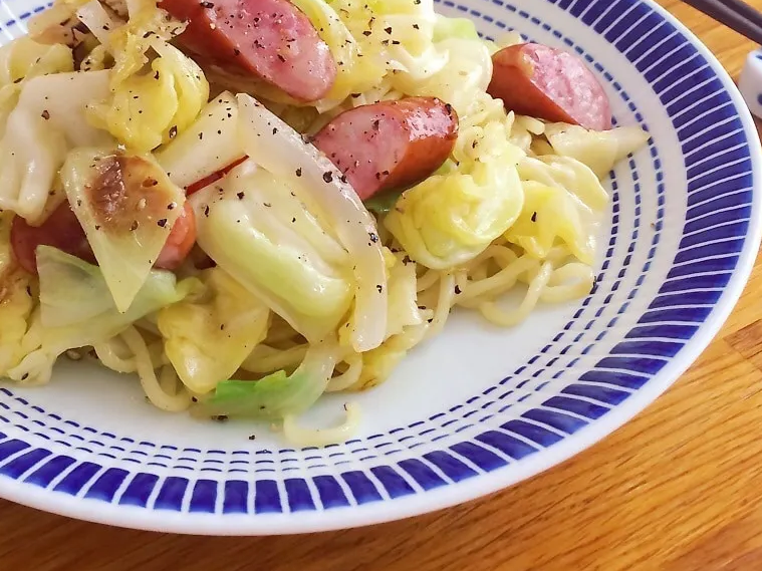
Q: What's the actual width across the green cabbage piece @ [81, 310]?
(1) 0.024 m (2) 0.014 m
A: 1
Q: What is the longest measurement of the sliced sausage @ [79, 246]?
(1) 0.042 m (2) 0.072 m
A: 1
Q: Measure longest side of the onion slice @ [330, 203].
(1) 0.063 m (2) 0.131 m (3) 0.271 m (4) 0.562 m
A: 1
Q: Can you estimate how long the green cabbage piece @ [81, 310] is?
(1) 0.043 m (2) 0.062 m
A: 1
